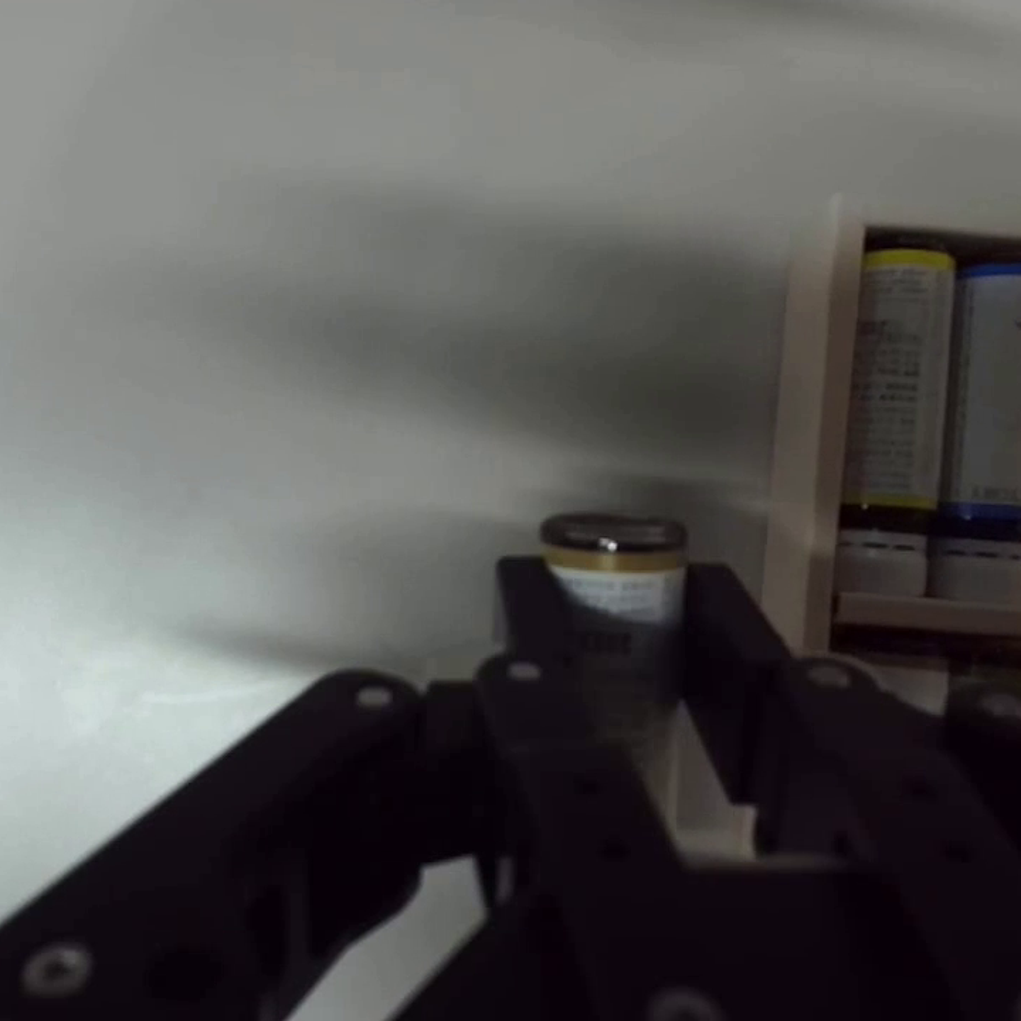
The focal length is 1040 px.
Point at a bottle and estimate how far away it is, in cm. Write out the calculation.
Position in the image: (990, 508)
Endpoints: (978, 600), (1014, 254)
Apparent size = sqrt((1014 - 978)^2 + (600 - 254)^2) = 348 px
Actual size ≈ 7.5 cm
Depth = focal length * actual size / apparent size = 1040 * 7.5 / 348 = 22.4 cm
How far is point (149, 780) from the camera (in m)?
0.239
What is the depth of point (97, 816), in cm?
23.8
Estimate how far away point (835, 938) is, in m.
0.088
